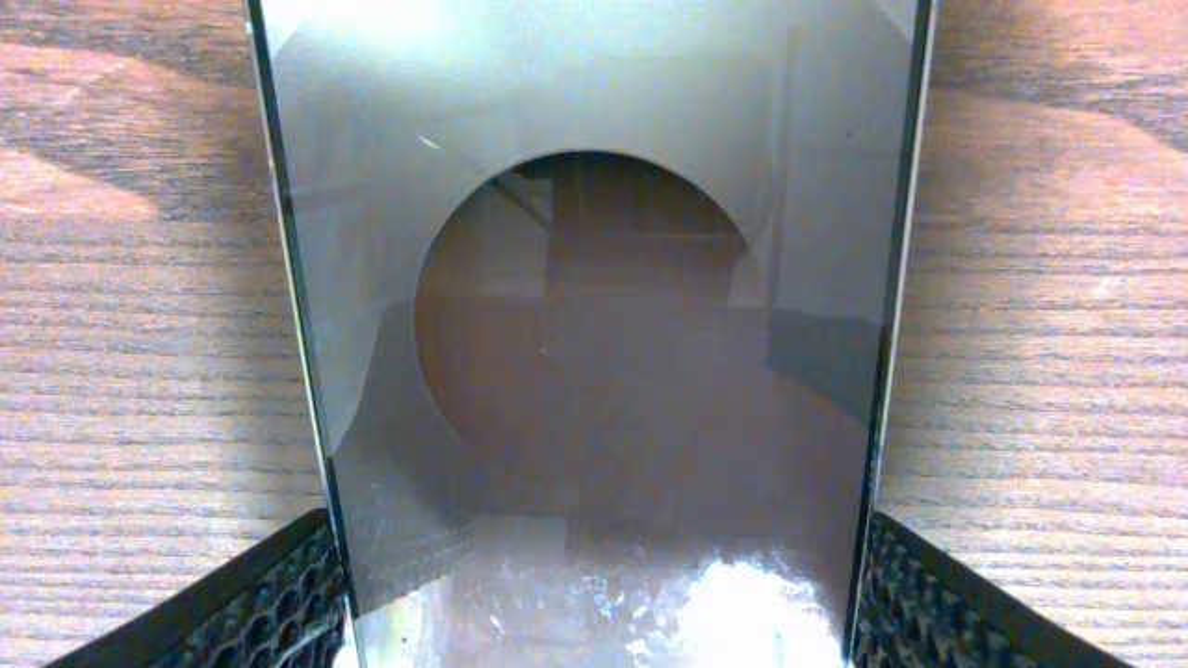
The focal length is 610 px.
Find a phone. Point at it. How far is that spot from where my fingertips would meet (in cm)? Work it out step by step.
Where the fingertips would meet: at (592, 547), depth ≈ 9.5 cm
Phone: at (596, 179), depth ≈ 7.6 cm
Ahead = object depth - fingertip depth = 7.6 - 9.5 = -1.9 cm
Right of the fingertips ≈ 0.1 cm
Down from the fingertips ≈ -5.3 cm
Distance = √(ahead² + right² + down²) = √((-1.9)² + 0.1² + (-5.3)²) = 5.6 cm
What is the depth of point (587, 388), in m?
0.084
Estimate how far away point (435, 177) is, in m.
0.076
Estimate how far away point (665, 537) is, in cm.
8.9
